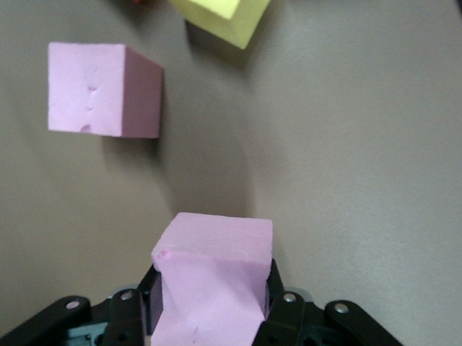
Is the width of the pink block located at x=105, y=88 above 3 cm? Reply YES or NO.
YES.
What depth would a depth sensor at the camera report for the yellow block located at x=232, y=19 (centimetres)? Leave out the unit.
17.1
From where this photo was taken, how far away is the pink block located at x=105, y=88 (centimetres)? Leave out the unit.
19.0
